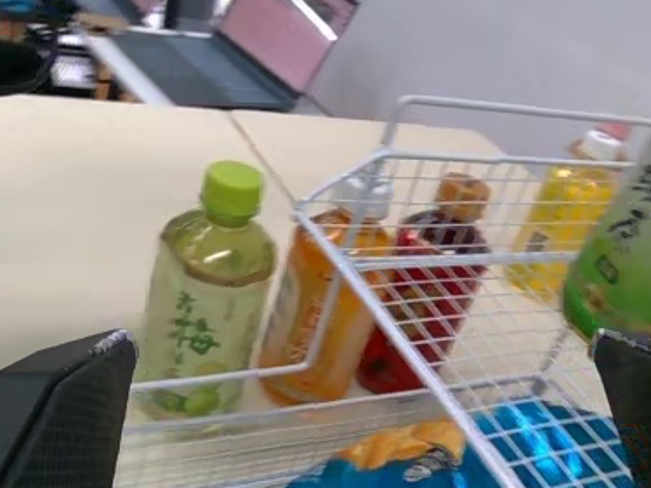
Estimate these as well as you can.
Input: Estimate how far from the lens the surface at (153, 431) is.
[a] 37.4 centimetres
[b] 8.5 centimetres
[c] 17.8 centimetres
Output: [a]
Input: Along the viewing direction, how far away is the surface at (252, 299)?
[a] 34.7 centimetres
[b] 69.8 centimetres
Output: [a]
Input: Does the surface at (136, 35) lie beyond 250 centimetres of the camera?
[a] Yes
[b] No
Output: [b]
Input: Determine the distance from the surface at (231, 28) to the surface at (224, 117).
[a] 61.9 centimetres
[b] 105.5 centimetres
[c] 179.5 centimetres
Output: [a]
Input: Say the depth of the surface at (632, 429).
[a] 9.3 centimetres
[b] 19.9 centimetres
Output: [a]
